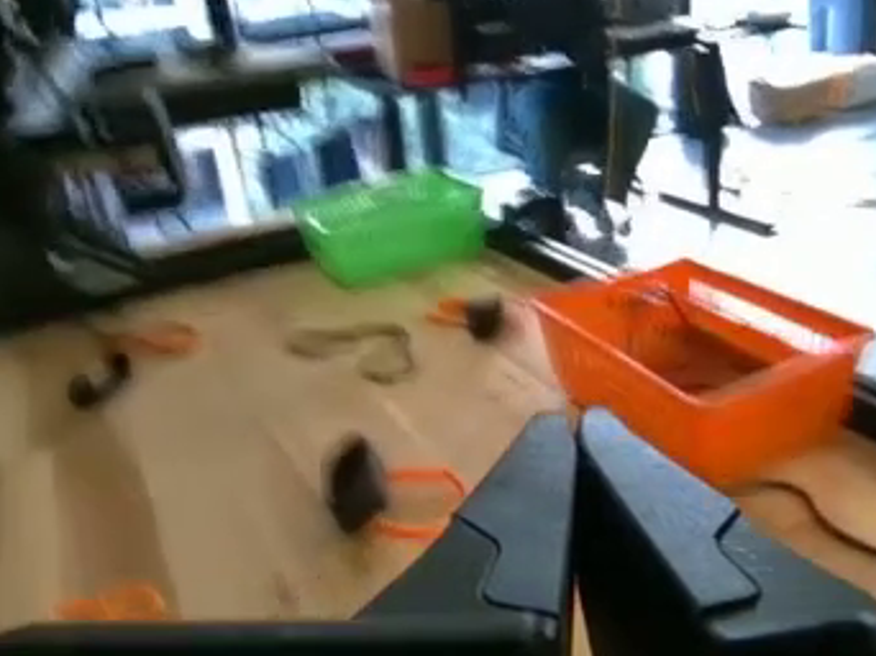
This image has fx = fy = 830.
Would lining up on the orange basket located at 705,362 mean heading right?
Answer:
Yes.
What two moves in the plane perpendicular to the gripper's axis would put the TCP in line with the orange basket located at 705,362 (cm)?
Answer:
Move the gripper 10.9 cm to the right and 14.9 cm down.
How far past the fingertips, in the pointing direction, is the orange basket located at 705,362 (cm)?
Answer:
Still 34.8 cm.
